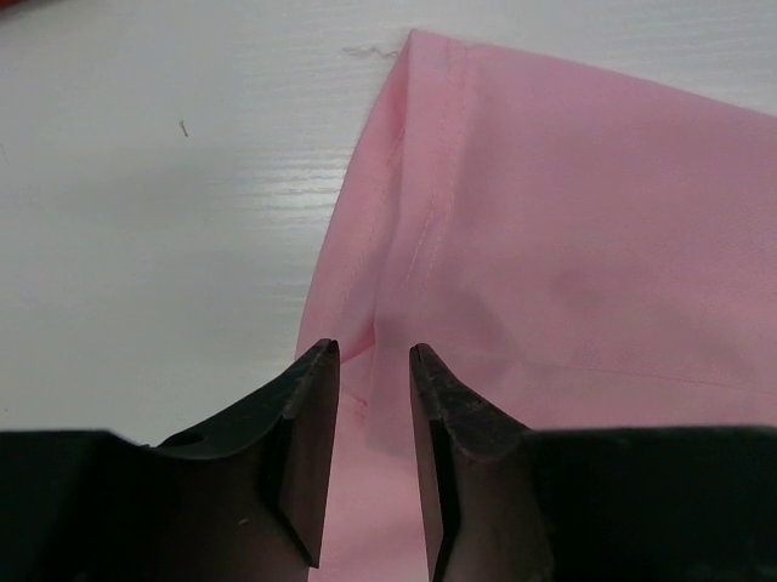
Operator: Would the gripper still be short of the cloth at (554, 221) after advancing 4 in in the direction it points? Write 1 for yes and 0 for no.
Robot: 0
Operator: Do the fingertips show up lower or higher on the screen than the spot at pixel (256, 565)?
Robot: Higher.
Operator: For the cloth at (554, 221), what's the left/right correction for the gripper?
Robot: Right: 65 mm.
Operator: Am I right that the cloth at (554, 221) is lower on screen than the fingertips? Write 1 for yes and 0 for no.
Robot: 0.
